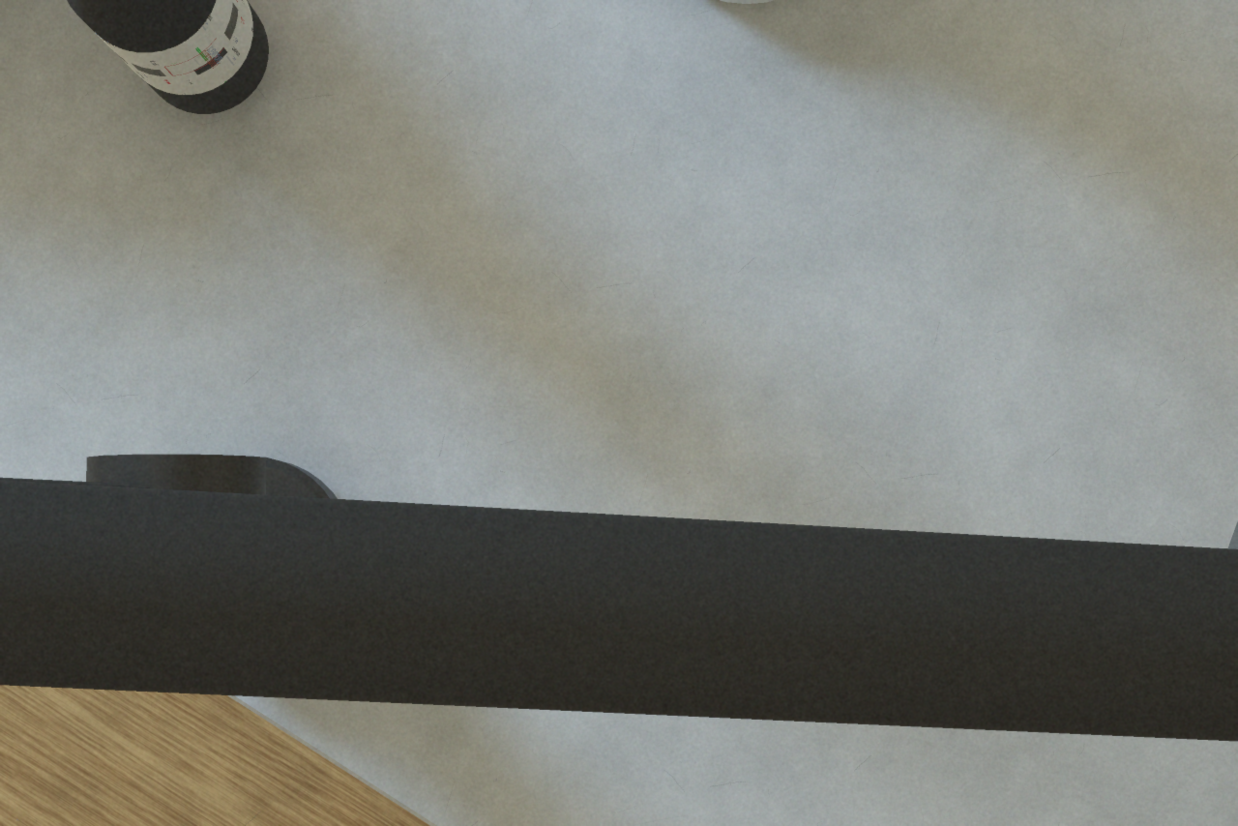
How far away from the viewer does the point at [188, 781] sit (cm)? No need to be exact. Say it as you would aloud.

one hundred sixty-four centimetres

In this image, which is closer: the point at [98, 47] or the point at [846, 703]?

the point at [846, 703]

Tell me the distance from the viewpoint to the point at [695, 276]. Use cm. No need to be exact. Say it as you would aloud.

ninety-two centimetres

How far is the point at [323, 210] from me, looking through this camera (cm)? No need to be exact. Say it as you would aloud.

ninety-two centimetres

Check: the point at [140, 49] nearer than 100 centimetres to camera? Write 1 for yes and 0 for no.

1

What's the camera's distance to the point at [178, 343] (cm)? No need to be exact. Say it as you would aloud.

ninety-two centimetres

